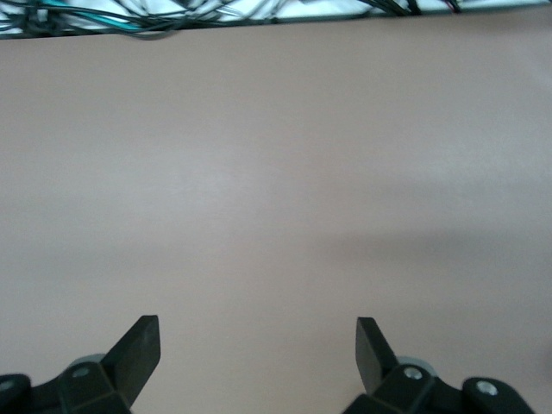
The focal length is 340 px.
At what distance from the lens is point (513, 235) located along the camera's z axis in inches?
18.84

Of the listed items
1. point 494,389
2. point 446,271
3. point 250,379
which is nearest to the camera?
point 494,389

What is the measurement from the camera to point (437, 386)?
0.335 feet

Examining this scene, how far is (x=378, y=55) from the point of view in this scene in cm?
47.7

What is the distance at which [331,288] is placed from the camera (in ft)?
1.65

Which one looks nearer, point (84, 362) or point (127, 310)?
point (84, 362)

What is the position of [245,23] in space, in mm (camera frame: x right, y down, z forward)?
(-49, -276, 490)

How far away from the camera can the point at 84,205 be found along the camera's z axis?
52.5 centimetres

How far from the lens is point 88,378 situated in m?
0.10

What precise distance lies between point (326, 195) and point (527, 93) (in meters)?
0.31

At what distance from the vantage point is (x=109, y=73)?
50.9 centimetres

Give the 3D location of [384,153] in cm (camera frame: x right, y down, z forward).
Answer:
(15.4, -8.4, 48.6)

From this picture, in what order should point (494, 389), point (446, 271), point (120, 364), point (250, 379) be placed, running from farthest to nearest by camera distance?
1. point (250, 379)
2. point (446, 271)
3. point (120, 364)
4. point (494, 389)

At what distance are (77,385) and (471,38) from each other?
0.57 metres

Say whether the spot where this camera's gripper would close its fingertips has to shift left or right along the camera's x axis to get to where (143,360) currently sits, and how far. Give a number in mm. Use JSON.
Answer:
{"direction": "left", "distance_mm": 44}

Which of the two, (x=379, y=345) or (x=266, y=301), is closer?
(x=379, y=345)

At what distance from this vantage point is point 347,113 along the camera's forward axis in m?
0.49

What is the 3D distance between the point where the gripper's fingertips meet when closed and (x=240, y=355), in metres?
0.40

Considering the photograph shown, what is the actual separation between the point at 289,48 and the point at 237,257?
31.9cm

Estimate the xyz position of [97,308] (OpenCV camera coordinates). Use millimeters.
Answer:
(-293, 157, 534)

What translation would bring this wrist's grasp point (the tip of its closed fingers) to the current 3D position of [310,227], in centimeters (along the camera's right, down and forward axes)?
(5.7, -3.8, 33.6)

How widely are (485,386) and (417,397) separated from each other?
0.02 metres

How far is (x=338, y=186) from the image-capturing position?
1.620 feet

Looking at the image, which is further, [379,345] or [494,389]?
[379,345]

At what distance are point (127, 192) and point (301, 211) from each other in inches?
10.71

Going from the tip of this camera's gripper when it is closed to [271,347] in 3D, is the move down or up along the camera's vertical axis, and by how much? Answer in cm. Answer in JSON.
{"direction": "down", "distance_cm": 14.9}

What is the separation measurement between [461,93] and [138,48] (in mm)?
480
